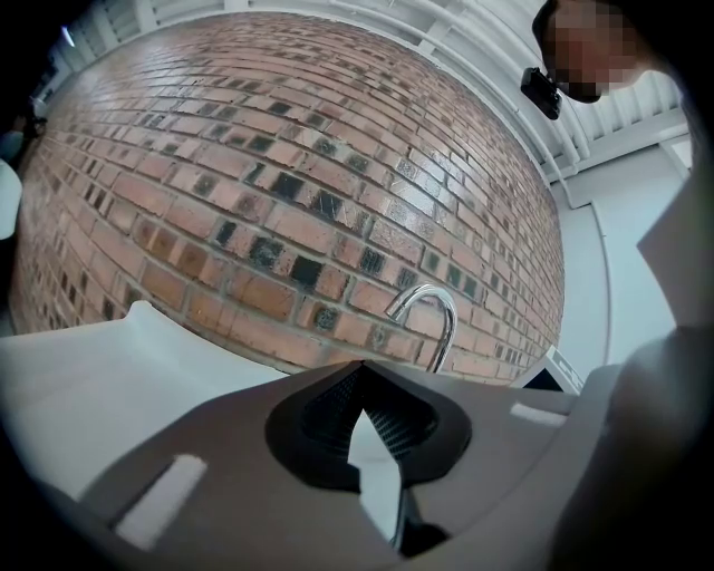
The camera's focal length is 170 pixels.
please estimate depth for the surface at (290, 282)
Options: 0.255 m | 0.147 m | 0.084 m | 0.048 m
0.255 m
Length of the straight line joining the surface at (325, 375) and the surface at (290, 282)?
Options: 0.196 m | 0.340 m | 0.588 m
0.196 m
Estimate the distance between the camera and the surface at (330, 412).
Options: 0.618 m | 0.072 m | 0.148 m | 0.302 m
0.072 m
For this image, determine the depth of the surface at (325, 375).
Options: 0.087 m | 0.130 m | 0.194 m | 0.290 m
0.087 m
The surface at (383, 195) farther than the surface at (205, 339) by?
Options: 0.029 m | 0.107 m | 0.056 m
0.107 m
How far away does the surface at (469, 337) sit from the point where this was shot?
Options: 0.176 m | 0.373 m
0.373 m
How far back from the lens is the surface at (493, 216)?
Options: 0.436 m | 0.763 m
0.436 m
